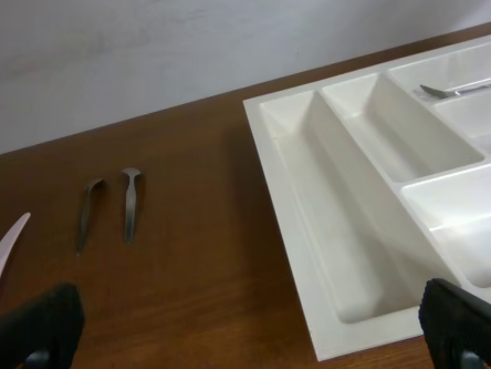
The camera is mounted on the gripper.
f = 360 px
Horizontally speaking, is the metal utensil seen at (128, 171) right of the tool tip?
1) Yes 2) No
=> 2
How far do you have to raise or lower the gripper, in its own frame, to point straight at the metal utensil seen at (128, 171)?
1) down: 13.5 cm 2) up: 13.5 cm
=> 1
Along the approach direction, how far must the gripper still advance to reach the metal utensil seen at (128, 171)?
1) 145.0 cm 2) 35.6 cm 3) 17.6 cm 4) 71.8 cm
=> 2
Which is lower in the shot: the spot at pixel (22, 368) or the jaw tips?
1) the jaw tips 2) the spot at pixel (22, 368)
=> 2
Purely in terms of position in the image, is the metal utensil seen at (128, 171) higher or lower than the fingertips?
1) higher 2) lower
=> 1
